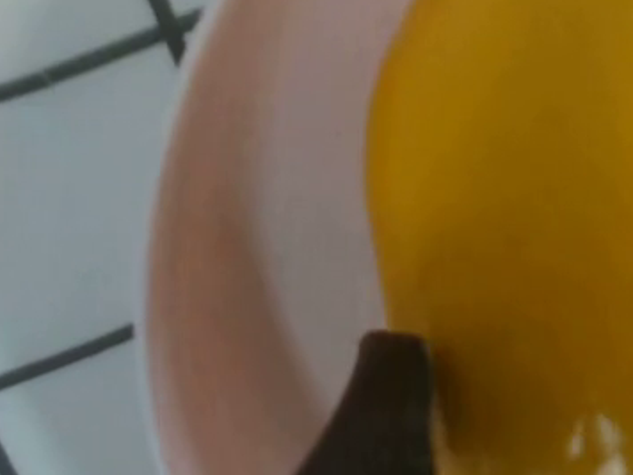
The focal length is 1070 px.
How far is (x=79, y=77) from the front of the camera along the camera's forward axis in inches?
6.05

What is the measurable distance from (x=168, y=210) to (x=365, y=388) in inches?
2.09

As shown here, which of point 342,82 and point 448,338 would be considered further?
point 342,82

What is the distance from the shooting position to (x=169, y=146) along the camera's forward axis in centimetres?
13.5

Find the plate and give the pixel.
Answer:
(271,212)

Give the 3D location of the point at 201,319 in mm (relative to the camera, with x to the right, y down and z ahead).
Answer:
(-16, 11, 152)

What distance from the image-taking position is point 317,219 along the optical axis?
159 mm

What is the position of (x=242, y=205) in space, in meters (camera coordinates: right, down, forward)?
(-0.011, -0.005, 0.153)

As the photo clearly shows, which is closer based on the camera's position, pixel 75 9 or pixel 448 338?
pixel 448 338

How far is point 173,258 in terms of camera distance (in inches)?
5.68

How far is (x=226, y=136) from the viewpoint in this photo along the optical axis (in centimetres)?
14.5

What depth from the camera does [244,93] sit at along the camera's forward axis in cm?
14.3

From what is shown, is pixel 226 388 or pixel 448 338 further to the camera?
pixel 226 388

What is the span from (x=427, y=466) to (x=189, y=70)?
0.220 ft

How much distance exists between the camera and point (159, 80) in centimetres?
15.5

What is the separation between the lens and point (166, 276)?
14.4cm
